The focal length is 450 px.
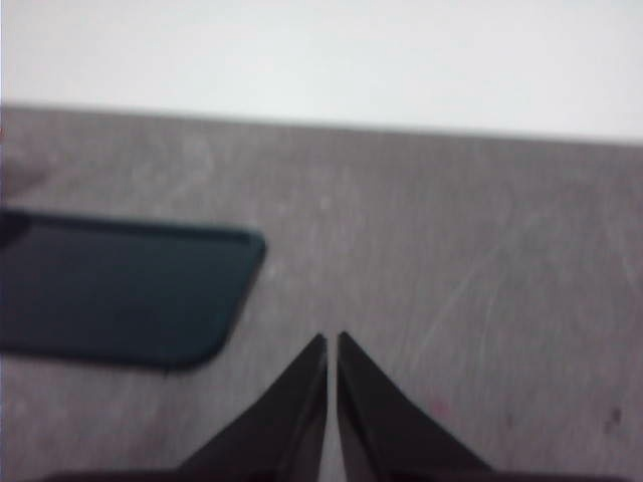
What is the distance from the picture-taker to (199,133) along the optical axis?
0.642m

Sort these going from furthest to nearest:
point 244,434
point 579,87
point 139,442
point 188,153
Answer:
point 579,87 → point 188,153 → point 139,442 → point 244,434

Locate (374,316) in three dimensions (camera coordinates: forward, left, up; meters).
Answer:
(0.319, -0.031, -0.054)

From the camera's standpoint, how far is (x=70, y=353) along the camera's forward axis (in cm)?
27.3

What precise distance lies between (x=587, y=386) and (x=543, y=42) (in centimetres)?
51.3

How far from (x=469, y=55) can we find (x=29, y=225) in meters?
0.571

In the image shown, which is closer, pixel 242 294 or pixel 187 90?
pixel 242 294

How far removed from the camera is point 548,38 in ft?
2.015

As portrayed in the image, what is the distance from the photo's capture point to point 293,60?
0.660 m

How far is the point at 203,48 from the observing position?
2.177ft

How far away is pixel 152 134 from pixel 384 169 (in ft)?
1.072

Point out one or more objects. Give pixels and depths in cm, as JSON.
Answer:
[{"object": "black tray", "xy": [122, 291], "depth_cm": 32.8}]

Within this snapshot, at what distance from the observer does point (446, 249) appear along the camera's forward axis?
1.313 ft

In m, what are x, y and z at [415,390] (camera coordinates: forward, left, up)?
(0.265, -0.050, -0.088)

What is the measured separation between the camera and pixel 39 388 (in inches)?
10.10

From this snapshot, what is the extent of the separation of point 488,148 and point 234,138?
1.168 ft

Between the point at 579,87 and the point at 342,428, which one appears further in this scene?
the point at 579,87

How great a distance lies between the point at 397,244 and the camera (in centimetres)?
40.4
